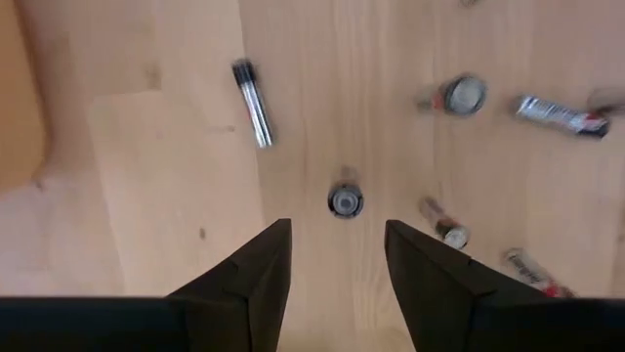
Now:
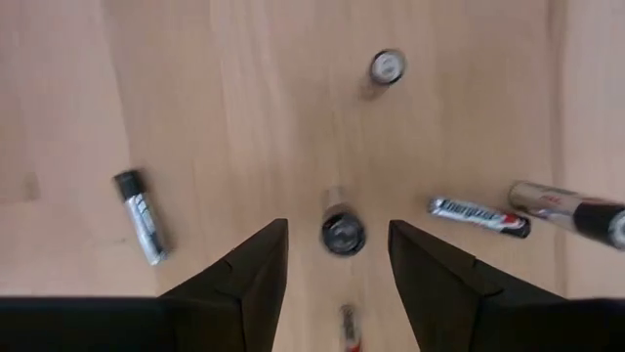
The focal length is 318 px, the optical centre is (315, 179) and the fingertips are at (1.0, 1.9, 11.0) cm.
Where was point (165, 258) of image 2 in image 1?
[272, 144]
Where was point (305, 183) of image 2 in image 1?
[401, 82]
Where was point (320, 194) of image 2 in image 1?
[414, 92]
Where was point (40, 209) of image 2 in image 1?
[161, 99]
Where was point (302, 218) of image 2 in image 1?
[395, 115]
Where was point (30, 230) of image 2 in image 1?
[152, 117]
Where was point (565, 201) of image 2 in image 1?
out of view
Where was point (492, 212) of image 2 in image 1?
[576, 110]
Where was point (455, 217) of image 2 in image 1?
[536, 118]
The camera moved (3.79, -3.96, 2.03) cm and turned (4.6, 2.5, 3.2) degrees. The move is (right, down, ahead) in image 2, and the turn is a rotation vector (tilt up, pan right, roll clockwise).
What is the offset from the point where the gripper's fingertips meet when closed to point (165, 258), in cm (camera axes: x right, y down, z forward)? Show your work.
In image 1: (272, 144)
Lens distortion: small
Without the rotation = (272, 144) rotated by (-4.6, -2.5, -3.2) degrees = (257, 172)
Parallax in x = 257 - 165 = 92 px
Pixels from centre = 257 - 315 = -58 px
Depth = (focal length * move right - pixels from centre * move ahead) / parallax = (318 * 3.79 - (-58) * 2.03) / 92 = (1205.22 - (-117.74)) / 92 = 1322.96 / 92 = 14.4 cm
Right of the camera = (x - centre x) * depth / focal length = (165 - 315) * 14.4 / 318 = -6.8 cm
Down from the camera = (y - centre y) * depth / focal length = (258 - 179) * 14.4 / 318 = 3.6 cm
Offset = (right, down, depth) - fingertips = (-6.8, 3.6, 14.4) - (1.0, 1.9, 11.0) = (-7.8, 1.7, 3.4) cm
Between the fingers? no
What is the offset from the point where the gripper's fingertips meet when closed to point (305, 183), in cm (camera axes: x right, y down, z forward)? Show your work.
In image 1: (401, 82)
Lens distortion: small
Without the rotation = (401, 82) rotated by (-4.6, -2.5, -3.2) degrees = (380, 106)
Parallax in y = 106 - 183 = -77 px
Pixels from centre = 106 - 179 = -73 px
Depth = (focal length * move down - pixels from centre * move ahead) / parallax = (318 * (-3.96) - (-73) * 2.03) / (-77) = (-1259.28 - (-148.19)) / (-77) = -1111.09 / (-77) = 14.4 cm
Right of the camera = (x - centre x) * depth / focal length = (305 - 315) * 14.4 / 318 = -0.5 cm
Down from the camera = (y - centre y) * depth / focal length = (183 - 179) * 14.4 / 318 = 0.2 cm
Offset = (right, down, depth) - fingertips = (-0.5, 0.2, 14.4) - (1.0, 1.9, 11.0) = (-1.5, -1.7, 3.4) cm
Between the fingers? no
